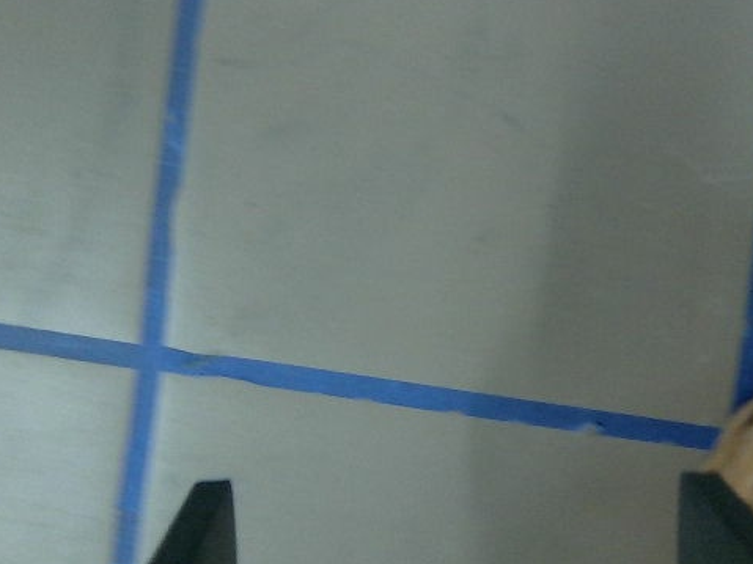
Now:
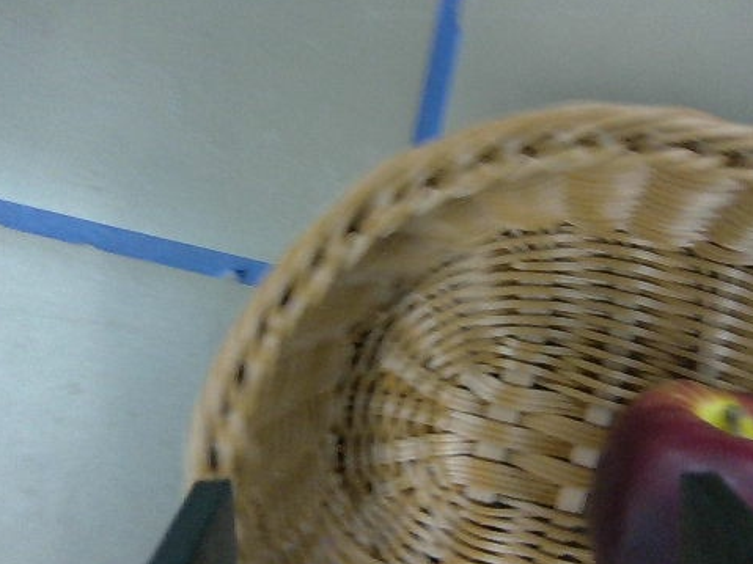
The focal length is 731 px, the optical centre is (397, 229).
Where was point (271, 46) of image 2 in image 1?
[615, 214]
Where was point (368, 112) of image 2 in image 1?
[708, 266]
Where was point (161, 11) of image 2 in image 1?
[512, 192]
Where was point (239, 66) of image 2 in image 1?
[587, 235]
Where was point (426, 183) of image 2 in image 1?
out of view
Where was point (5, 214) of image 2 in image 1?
[376, 390]
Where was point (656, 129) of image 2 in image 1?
out of view
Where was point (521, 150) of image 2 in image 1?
out of view
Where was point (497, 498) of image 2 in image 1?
out of view
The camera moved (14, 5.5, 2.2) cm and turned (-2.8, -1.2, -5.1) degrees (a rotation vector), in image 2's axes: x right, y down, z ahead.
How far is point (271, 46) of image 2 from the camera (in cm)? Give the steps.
In image 1: (615, 214)
Lens distortion: small
Without the rotation = (615, 214) rotated by (2.8, 1.2, 5.1) degrees = (634, 198)
Disparity in x = 634 - 271 = 363 px
Pixels from centre = 634 - 397 = 237 px
Depth = (focal length × move right - pixels from centre × move ahead) / disparity = (731 × 14 - 237 × 2.2) / 363 = (10234 - 521.4) / 363 = 9712.6 / 363 = 26.8 cm
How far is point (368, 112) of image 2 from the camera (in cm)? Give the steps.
In image 1: (708, 266)
Lens distortion: small
Without the rotation = (708, 266) rotated by (2.8, 1.2, 5.1) degrees = (723, 259)
Disparity in x = 723 - 368 = 355 px
Pixels from centre = 723 - 397 = 326 px
Depth = (focal length × move right - pixels from centre × move ahead) / disparity = (731 × 14 - 326 × 2.2) / 355 = (10234 - 717.2) / 355 = 9516.8 / 355 = 26.8 cm
